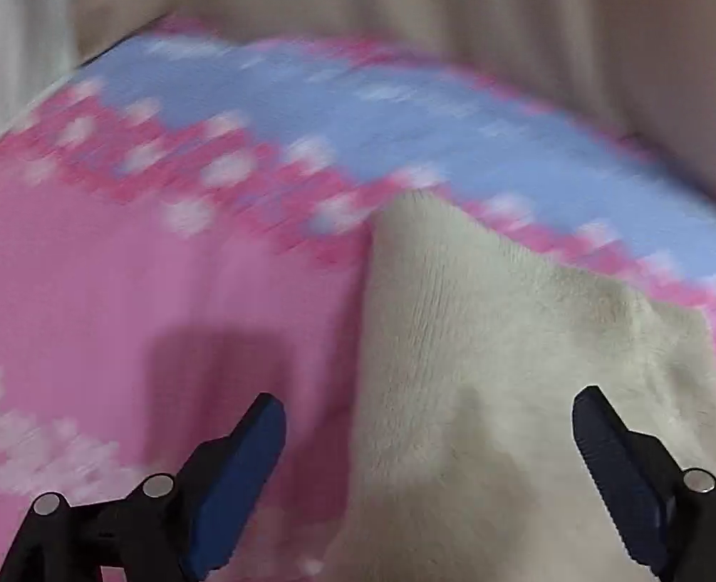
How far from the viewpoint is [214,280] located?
298mm

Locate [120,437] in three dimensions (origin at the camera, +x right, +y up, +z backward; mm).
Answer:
(-151, -90, -234)

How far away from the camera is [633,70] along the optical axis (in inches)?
16.27

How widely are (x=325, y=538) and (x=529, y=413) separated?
0.442ft

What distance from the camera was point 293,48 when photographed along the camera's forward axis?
19.82 inches

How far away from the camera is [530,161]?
0.433 meters

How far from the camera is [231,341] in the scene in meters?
0.278

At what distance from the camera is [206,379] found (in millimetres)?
262

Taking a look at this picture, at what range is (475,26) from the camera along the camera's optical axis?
1.536 feet

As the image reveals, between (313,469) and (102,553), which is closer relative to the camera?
(102,553)

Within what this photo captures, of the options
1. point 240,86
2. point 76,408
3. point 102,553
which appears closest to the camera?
point 102,553

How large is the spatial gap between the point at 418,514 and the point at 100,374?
0.708 ft

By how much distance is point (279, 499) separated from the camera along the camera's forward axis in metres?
0.231

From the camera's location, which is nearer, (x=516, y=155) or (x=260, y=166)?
(x=260, y=166)

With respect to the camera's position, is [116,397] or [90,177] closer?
[116,397]

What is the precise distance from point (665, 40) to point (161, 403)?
58.6cm

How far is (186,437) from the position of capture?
24.1 cm

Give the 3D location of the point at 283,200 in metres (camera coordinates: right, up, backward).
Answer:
(-0.062, 0.072, -0.347)

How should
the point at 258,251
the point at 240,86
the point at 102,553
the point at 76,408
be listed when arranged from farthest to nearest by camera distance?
1. the point at 240,86
2. the point at 258,251
3. the point at 76,408
4. the point at 102,553

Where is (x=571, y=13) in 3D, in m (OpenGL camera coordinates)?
(0.229, 0.314, -0.378)

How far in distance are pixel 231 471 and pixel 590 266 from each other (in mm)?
377

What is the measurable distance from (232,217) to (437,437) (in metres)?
0.228

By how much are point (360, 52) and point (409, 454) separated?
0.513 m
